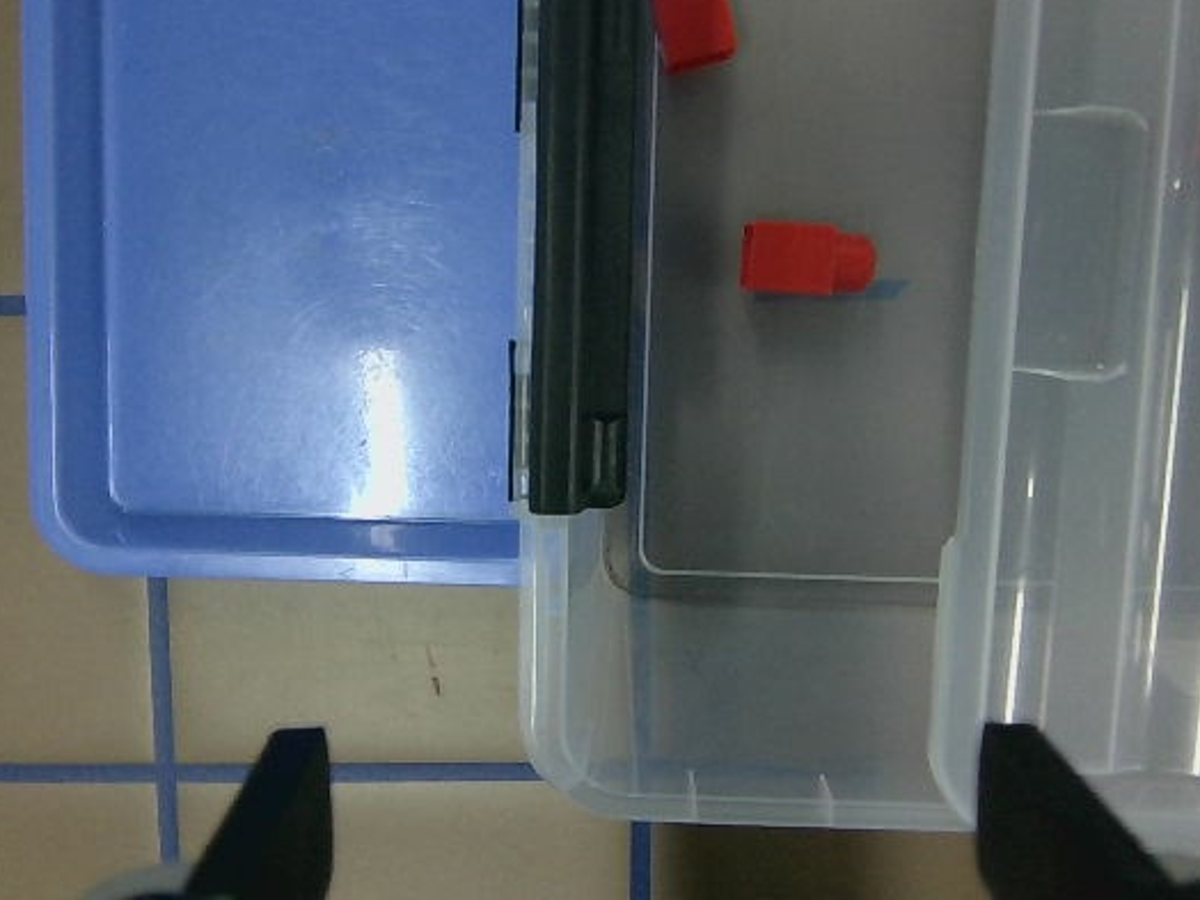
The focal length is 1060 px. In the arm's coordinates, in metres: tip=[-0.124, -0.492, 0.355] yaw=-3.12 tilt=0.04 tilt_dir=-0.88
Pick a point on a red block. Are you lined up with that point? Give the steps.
Red block: pixel (807, 259)
Where the gripper would land: (631, 487)
Error right in the image: about 0.082 m
Error up in the image: about 0.074 m
Image right, in the arm's axes = (cos(yaw), sin(yaw)) = (cos(-3.12), sin(-3.12)) = (-1.000, -0.022)
Image up, in the arm's axes = (-sin(yaw), cos(yaw)) = (0.022, -1.000)
Move = error right * image right + error up * image up = 0.082 * (-1.000, -0.022) + 0.074 * (0.022, -1.000) = (-0.080, -0.076) m
Target = tip + move = (-0.124, -0.492) + (-0.080, -0.076) = (-0.204, -0.568) m
Length of the move = sqrt((-0.080)^2 + (-0.076)^2) = 0.110 m
Lined up (within 0.02 m)? 0.110 >= 0.02, so no
